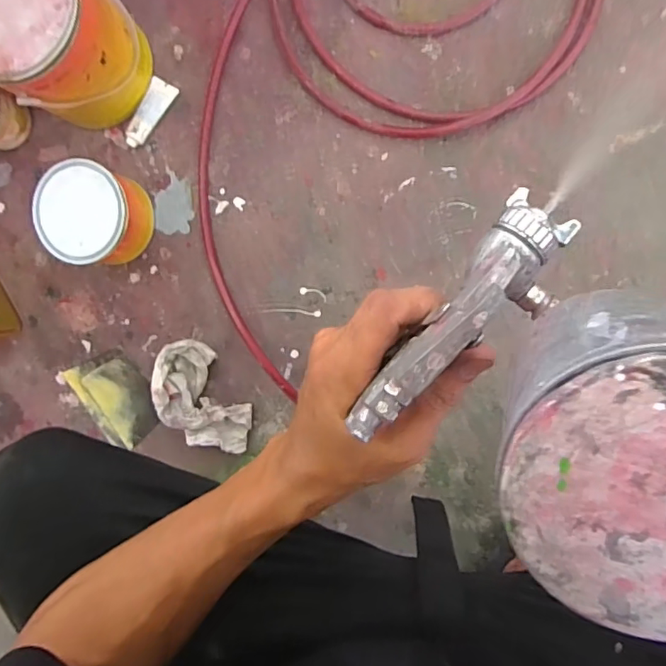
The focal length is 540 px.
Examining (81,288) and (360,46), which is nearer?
(360,46)

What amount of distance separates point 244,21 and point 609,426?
2.330ft

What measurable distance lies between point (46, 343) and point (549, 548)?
778 mm

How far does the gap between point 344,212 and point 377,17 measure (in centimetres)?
23.6

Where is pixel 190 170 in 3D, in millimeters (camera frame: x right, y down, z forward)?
(-187, -213, 708)

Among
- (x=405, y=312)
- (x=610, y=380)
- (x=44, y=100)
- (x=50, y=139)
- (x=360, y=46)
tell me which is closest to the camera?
(x=610, y=380)

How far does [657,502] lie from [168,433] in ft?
2.36

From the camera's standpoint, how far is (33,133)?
727mm

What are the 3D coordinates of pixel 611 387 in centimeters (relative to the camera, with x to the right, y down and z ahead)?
(6.5, 1.3, 12.7)

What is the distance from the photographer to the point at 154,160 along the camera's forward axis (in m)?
0.71

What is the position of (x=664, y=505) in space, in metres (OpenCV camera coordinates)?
(0.079, 0.041, 0.128)

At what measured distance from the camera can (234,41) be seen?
0.68 metres

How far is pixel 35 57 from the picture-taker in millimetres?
551

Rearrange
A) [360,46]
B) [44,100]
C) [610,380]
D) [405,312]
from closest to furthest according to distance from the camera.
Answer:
1. [610,380]
2. [405,312]
3. [44,100]
4. [360,46]

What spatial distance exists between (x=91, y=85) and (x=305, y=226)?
29.2 centimetres

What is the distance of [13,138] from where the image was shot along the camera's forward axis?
2.303 feet

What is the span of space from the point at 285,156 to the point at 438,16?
0.24 m

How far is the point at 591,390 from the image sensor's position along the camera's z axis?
12.9 cm

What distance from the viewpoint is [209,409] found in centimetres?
70.7

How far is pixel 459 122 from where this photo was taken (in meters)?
0.65

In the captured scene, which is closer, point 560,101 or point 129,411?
point 560,101

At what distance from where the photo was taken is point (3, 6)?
55.4 cm
